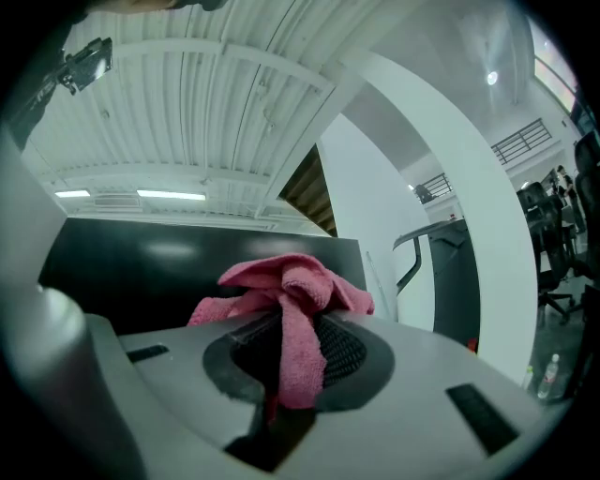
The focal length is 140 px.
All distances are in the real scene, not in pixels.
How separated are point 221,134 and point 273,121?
684 mm

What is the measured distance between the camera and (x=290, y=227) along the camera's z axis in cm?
418.5

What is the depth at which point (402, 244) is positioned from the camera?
3.110 feet

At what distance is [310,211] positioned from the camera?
2877 mm

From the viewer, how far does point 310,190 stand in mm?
2480

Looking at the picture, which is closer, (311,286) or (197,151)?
(311,286)

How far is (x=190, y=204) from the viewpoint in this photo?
2.729 meters

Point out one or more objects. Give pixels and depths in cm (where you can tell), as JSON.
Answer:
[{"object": "white ceiling", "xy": [197, 95]}, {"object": "mini fridge", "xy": [142, 271]}, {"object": "pink cloth", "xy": [293, 298], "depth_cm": 9.4}, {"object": "fat white pillar", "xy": [483, 216]}]

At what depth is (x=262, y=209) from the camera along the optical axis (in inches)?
115.63

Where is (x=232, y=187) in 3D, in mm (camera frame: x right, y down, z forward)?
(-1265, -969, 2482)

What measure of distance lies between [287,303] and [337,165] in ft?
5.290

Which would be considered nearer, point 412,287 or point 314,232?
point 412,287

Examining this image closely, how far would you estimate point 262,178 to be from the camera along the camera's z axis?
231.1 cm

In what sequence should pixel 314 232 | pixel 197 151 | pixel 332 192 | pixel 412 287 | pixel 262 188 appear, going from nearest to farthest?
pixel 412 287 < pixel 332 192 < pixel 197 151 < pixel 262 188 < pixel 314 232

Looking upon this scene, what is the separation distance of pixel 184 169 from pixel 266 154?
131.7 cm

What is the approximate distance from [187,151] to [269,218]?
7.197 feet

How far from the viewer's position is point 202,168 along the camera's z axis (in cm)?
184.2

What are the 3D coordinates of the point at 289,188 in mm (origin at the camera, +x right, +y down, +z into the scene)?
(-182, -902, 2533)
